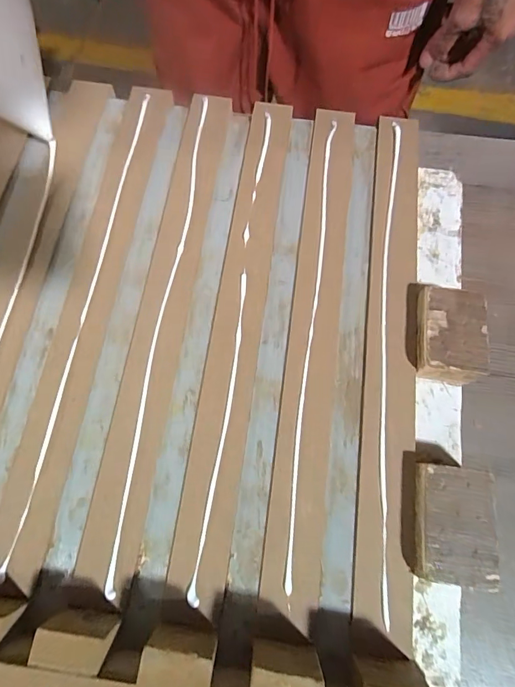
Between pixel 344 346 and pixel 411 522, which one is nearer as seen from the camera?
pixel 411 522

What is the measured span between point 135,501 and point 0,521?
0.157ft

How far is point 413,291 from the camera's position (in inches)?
6.91

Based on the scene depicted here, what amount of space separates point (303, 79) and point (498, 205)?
35.4 centimetres

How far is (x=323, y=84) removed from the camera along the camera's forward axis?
47.0 cm

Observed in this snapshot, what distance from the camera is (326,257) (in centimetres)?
18.2

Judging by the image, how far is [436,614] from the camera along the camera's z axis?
0.481ft

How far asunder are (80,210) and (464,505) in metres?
0.199

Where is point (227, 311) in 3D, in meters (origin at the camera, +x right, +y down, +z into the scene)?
(-0.013, -0.014, 0.174)

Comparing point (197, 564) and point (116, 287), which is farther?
point (116, 287)

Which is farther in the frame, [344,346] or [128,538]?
[344,346]

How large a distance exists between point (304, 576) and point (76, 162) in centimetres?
20.7

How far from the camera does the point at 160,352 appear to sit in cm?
16.7

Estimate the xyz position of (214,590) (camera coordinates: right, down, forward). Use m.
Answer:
(-0.015, 0.085, 0.140)

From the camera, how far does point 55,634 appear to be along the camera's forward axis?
119 mm

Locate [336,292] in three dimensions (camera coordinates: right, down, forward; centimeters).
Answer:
(3.4, -2.2, 17.7)

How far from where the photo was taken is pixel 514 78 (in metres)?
1.216

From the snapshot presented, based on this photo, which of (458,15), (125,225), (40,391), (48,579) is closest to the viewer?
(48,579)

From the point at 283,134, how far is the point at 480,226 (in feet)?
0.377

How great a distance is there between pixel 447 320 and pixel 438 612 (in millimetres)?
108

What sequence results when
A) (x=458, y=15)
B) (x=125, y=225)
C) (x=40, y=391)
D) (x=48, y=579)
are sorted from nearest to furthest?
(x=48, y=579)
(x=40, y=391)
(x=125, y=225)
(x=458, y=15)

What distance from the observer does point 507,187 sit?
22.5 cm

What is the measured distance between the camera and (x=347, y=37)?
0.428 metres
